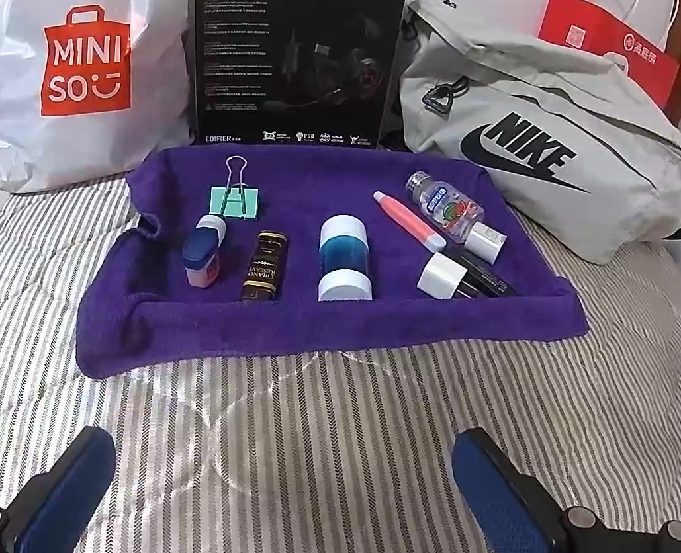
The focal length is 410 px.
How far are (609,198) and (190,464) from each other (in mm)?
437

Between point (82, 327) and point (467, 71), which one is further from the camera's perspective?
point (467, 71)

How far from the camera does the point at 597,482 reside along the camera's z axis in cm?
21.8

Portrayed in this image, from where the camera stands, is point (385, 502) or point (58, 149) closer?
point (385, 502)

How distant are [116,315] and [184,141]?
26.7 cm

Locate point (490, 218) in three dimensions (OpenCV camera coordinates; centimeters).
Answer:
(15.0, -5.9, 38.5)

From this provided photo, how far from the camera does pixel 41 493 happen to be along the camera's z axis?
0.059 m

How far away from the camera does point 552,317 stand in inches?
11.40

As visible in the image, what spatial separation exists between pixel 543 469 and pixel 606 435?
0.076m

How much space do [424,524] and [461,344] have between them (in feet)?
0.442

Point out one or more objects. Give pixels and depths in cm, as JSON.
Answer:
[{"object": "black headset box", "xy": [298, 47], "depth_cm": 36.7}, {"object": "purple towel", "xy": [331, 325], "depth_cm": 24.9}, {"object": "blue-and-white cylinder", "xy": [344, 258], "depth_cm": 27.5}, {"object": "pink pen", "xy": [407, 219], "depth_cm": 36.2}, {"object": "striped bedspread", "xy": [291, 484], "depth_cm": 19.7}, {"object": "mint binder clip", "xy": [235, 199], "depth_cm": 33.7}]

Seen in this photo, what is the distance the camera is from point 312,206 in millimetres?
369

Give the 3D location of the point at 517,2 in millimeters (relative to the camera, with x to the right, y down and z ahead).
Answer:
(255, -377, 428)

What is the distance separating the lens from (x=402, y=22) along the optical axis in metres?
0.403

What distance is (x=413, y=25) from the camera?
0.393 meters

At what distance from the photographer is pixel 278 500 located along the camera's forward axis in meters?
0.190

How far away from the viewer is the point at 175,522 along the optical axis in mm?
168

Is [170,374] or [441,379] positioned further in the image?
[441,379]
